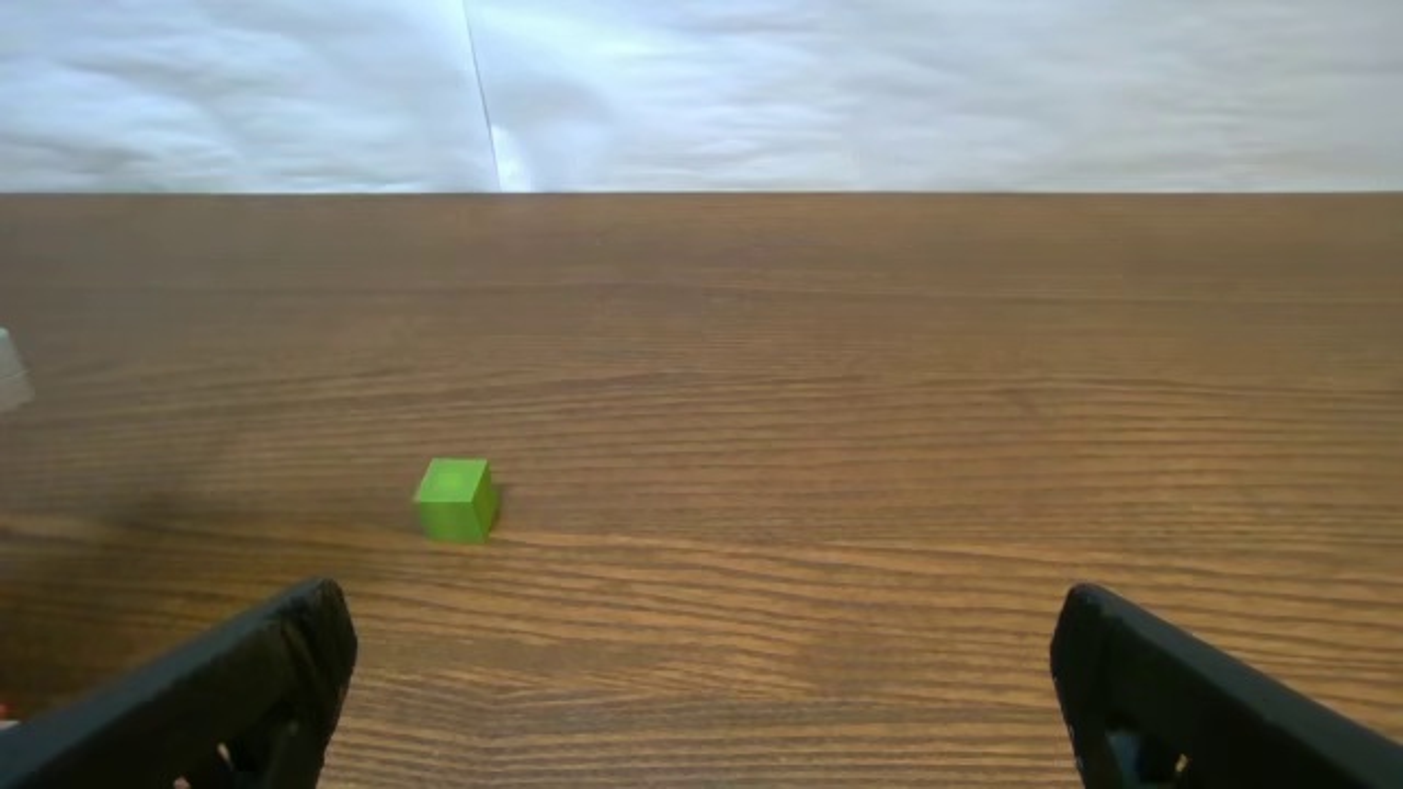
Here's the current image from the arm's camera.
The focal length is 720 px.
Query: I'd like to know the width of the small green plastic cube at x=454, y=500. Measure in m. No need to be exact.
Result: 0.03 metres
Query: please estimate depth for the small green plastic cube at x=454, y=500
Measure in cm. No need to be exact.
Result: 31 centimetres
